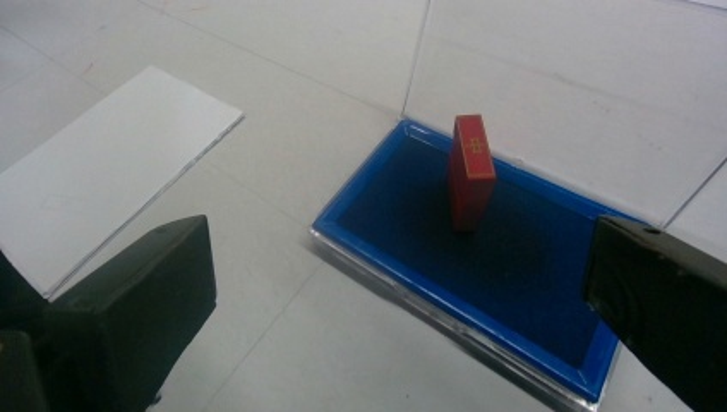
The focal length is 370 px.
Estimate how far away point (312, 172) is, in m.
0.217
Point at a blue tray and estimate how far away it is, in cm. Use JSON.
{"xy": [498, 277], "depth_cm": 15.9}
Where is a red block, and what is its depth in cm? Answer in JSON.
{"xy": [470, 174], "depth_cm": 13.5}
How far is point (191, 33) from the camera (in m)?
0.305
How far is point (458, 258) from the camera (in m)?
0.165
